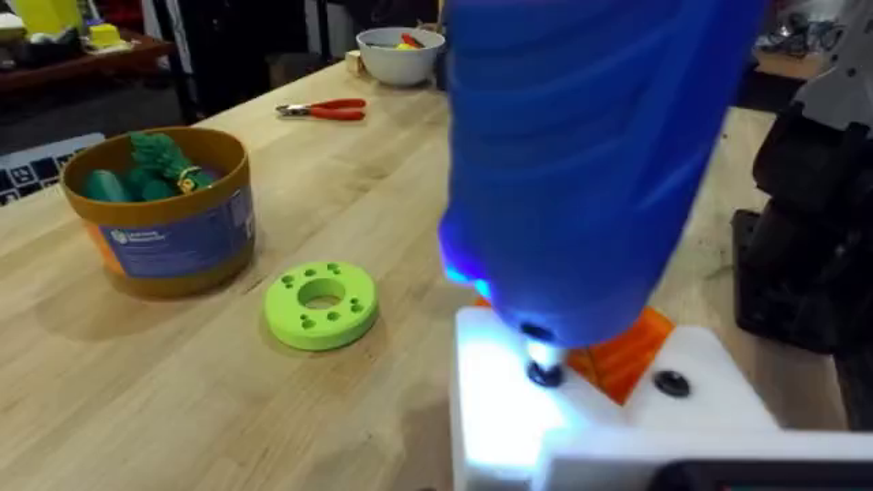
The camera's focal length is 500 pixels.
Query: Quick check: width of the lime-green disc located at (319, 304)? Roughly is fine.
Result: about 3 inches
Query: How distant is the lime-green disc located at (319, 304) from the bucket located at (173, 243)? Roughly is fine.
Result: about 5 inches
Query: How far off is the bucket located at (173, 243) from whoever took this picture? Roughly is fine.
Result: about 15 inches
